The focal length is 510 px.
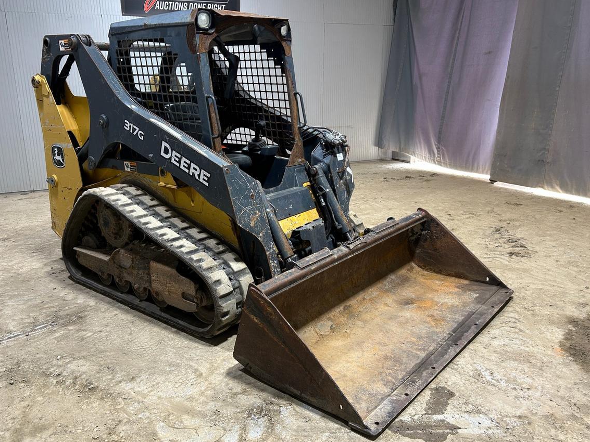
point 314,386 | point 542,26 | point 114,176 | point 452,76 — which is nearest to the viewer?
point 314,386

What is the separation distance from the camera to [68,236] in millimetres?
4028

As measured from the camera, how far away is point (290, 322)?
294cm

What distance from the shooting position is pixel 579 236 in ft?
17.7

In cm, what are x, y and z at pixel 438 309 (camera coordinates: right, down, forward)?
(94, 58, 342)

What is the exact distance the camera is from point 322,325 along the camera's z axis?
3.09 meters

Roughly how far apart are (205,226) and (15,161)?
491 cm

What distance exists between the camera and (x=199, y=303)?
3174 mm

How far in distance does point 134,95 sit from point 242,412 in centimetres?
247

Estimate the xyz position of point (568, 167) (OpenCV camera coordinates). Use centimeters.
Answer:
(369, -72, 703)

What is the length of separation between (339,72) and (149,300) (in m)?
6.75

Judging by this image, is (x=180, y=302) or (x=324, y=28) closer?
(x=180, y=302)

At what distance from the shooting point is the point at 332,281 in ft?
10.5

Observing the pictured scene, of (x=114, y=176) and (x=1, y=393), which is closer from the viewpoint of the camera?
(x=1, y=393)

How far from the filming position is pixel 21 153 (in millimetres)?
7052

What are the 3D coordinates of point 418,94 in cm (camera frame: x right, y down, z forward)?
(224, -228, 932)

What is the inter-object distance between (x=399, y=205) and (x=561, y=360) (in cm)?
373

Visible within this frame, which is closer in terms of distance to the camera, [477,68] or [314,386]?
[314,386]

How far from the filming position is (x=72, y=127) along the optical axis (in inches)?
163

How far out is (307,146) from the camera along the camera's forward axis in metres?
4.18

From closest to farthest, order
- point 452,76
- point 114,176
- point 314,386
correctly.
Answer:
1. point 314,386
2. point 114,176
3. point 452,76

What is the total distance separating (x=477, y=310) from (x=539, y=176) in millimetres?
4678

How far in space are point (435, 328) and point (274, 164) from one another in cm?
178
